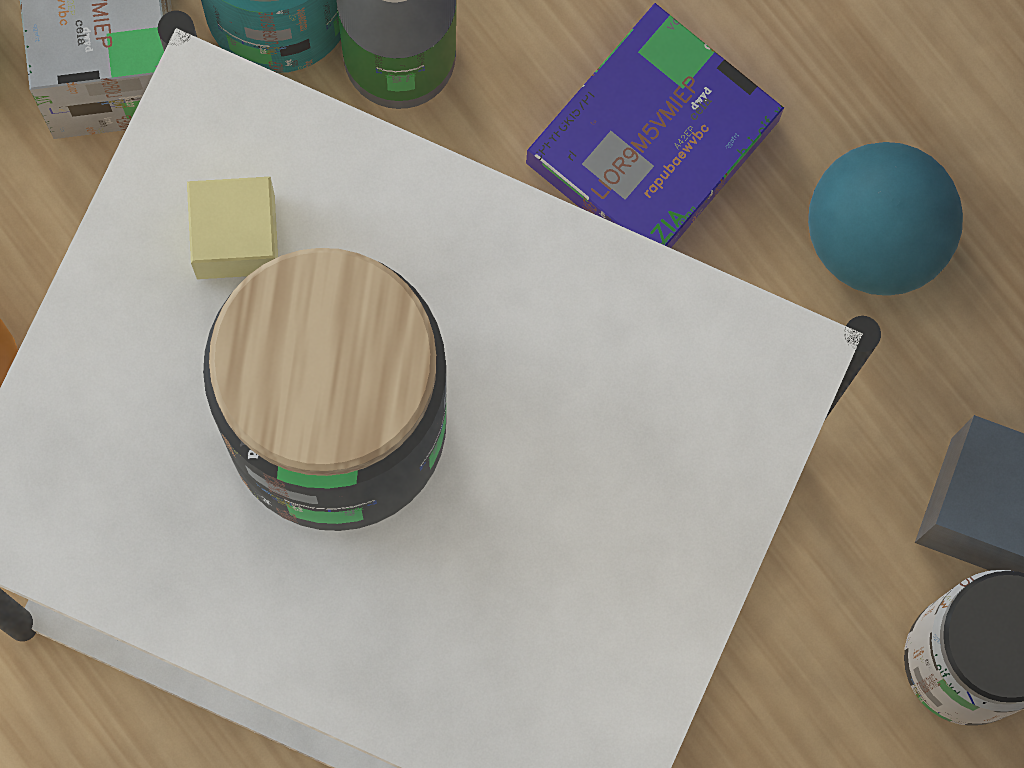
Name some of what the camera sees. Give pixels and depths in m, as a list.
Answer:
- ball [885,218]: 1.492 m
- block [231,226]: 1.225 m

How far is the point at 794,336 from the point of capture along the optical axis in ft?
4.11

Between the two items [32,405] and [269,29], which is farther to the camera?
[269,29]

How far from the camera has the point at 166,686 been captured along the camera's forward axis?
1.50m

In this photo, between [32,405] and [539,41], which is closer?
[32,405]

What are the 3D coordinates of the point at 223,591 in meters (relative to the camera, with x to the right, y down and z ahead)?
(-0.108, 0.078, 1.233)

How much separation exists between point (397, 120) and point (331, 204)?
0.32 m

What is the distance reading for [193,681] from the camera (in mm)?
1503

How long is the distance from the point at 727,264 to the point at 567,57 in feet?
0.41

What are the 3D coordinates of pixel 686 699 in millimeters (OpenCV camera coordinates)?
(65, 118, 1229)

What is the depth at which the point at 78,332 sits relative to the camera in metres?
1.25

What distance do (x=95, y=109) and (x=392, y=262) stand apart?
0.31 meters

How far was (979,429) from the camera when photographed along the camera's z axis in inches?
58.21

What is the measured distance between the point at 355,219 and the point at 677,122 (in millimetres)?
321

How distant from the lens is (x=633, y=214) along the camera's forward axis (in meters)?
1.53

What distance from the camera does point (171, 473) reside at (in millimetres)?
1240

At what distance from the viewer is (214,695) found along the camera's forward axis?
1.50 metres

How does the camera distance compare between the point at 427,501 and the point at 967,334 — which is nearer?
the point at 427,501
